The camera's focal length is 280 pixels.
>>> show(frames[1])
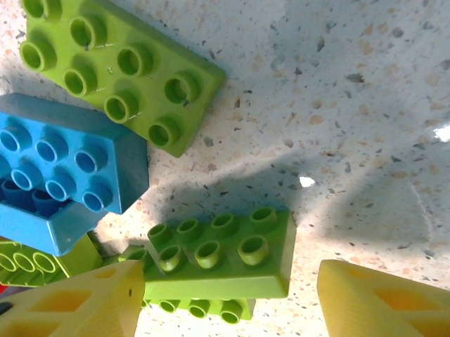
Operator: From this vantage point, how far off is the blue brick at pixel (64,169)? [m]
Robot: The depth is 0.100 m.
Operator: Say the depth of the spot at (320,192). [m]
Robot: Maybe 0.095 m.
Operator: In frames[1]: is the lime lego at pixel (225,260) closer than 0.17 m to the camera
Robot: yes
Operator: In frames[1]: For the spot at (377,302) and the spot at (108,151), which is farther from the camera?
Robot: The spot at (108,151), it's more distant.
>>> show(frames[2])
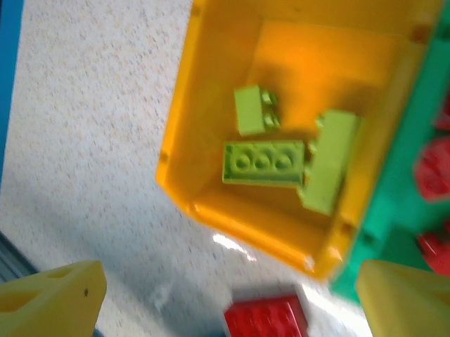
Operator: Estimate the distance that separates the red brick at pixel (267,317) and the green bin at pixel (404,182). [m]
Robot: Just about 0.158 m.
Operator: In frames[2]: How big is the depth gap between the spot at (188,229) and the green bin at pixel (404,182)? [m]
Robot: The gap is 0.155 m.
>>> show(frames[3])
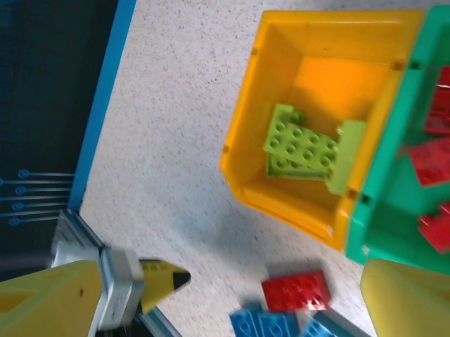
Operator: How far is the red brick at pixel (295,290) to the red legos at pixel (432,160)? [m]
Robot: Straight line: 0.168 m.
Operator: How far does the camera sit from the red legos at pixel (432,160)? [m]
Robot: 0.205 m or so.
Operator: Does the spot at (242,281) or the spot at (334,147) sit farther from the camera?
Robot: The spot at (242,281).
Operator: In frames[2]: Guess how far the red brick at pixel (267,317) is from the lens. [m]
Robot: 0.218 m.
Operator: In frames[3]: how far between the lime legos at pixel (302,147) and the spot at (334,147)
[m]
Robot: About 0.028 m.
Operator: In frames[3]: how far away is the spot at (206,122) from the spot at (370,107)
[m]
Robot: They're about 0.198 m apart.
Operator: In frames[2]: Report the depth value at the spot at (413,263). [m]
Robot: Close to 0.181 m.
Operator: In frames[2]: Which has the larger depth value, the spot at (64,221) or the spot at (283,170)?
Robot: The spot at (64,221), by depth.
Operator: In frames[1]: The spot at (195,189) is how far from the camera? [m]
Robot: About 0.111 m from the camera.
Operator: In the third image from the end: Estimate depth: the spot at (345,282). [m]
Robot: 0.074 m, roughly.
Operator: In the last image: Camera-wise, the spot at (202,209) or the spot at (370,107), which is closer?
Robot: The spot at (370,107) sits closer.
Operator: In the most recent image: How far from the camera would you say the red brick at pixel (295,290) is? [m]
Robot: I'd estimate 0.272 m.
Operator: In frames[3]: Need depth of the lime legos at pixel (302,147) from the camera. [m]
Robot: Approximately 0.252 m.
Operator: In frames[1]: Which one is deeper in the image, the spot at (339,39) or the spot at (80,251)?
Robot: The spot at (80,251), it's more distant.
